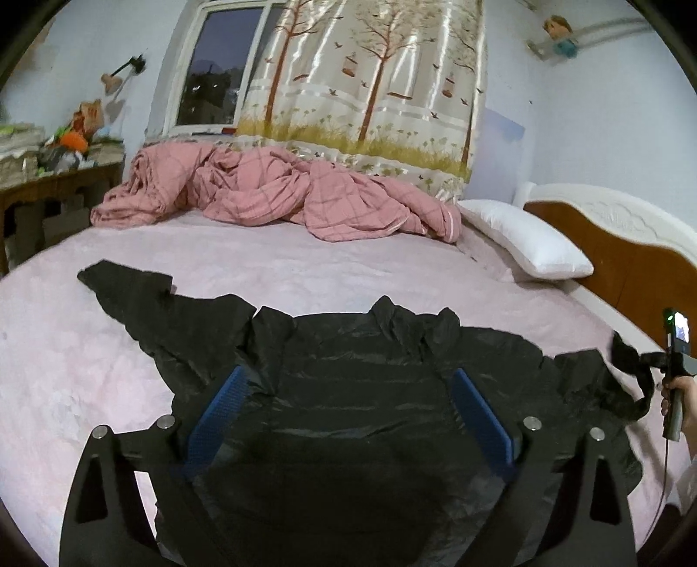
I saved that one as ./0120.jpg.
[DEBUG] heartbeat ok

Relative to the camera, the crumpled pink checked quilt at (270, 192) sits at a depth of eighty-six centimetres.
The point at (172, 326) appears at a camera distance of twenty-seven centimetres.
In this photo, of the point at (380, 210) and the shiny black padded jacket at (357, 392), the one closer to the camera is the shiny black padded jacket at (357, 392).
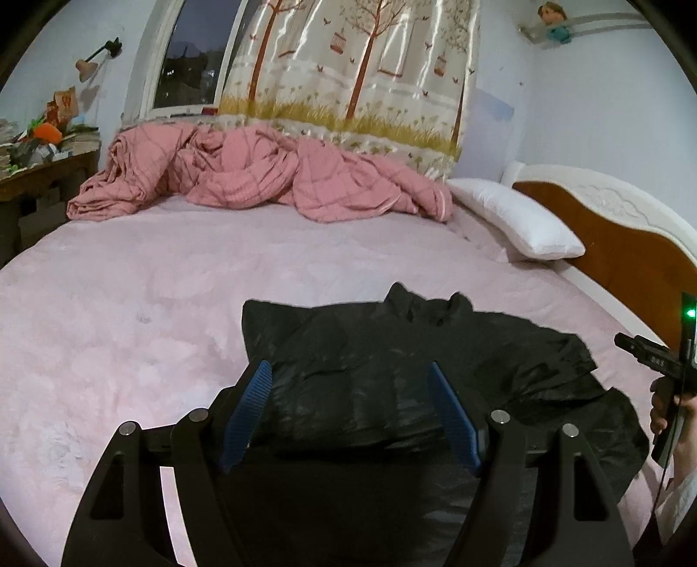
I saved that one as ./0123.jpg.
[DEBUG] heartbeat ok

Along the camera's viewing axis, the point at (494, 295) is fifty-eight centimetres out.
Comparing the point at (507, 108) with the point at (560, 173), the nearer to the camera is the point at (560, 173).
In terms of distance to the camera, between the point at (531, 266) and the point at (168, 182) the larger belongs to the point at (531, 266).
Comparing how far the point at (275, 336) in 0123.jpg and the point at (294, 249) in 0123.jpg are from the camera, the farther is the point at (294, 249) in 0123.jpg.
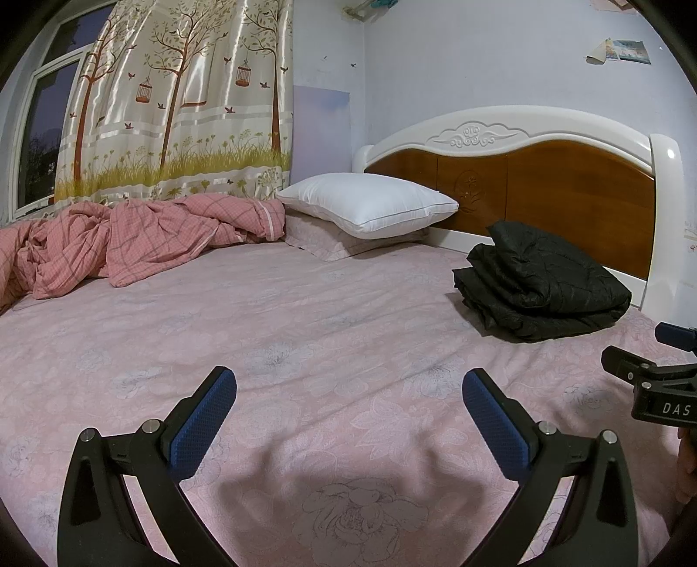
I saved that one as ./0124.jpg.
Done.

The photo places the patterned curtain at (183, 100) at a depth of seventy-eight centimetres.
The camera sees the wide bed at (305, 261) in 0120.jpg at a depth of sixty-four centimetres.
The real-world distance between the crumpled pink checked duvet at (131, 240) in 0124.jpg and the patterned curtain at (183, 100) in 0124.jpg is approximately sixty-six centimetres.
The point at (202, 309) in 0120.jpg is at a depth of thirty-four centimetres.
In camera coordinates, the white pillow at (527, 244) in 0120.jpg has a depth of seventy-six centimetres.
